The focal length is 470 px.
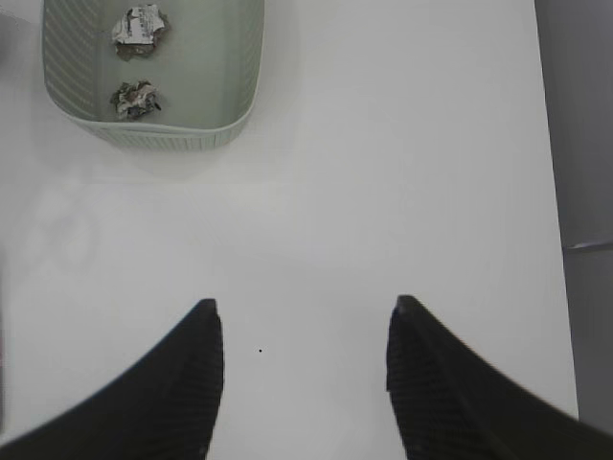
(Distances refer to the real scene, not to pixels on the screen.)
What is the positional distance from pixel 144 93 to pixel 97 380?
0.243 meters

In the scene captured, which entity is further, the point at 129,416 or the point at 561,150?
the point at 561,150

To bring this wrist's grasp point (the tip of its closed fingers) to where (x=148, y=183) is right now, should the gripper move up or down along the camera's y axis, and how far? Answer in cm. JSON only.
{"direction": "up", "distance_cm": 5.1}

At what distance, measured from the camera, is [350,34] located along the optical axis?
1.550 feet

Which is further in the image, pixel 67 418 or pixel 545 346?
pixel 545 346

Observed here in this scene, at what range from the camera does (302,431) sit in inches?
15.95

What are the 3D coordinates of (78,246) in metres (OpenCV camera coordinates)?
(-0.195, 0.029, 0.400)

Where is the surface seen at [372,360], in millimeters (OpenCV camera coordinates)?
(57, 134, 424)

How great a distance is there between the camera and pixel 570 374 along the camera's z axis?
1.487 ft

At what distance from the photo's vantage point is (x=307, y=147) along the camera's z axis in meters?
0.447

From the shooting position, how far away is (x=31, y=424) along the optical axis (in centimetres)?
37.4

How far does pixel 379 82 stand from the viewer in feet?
1.539

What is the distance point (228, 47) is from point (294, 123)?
0.096 metres

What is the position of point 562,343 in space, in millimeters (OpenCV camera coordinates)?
(245, 127, 456)

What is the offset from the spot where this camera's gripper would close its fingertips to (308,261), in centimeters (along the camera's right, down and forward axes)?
(0.1, 2.0, 30.8)

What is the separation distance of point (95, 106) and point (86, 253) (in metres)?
0.127

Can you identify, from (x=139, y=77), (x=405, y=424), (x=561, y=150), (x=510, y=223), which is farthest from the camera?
(x=561, y=150)

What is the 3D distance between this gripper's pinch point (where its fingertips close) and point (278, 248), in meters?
0.307

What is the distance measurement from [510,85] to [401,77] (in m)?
0.118

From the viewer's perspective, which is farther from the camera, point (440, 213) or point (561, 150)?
point (561, 150)

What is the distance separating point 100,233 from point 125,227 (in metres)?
0.021

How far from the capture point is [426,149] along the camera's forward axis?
1.529 ft

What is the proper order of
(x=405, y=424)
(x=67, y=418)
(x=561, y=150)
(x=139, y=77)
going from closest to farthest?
1. (x=67, y=418)
2. (x=405, y=424)
3. (x=139, y=77)
4. (x=561, y=150)

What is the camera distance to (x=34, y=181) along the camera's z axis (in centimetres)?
40.3

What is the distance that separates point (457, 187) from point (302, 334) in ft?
0.682

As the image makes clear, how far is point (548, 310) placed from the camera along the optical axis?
0.459m

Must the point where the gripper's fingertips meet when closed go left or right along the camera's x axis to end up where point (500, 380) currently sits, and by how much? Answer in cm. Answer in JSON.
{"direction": "right", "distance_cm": 3.3}
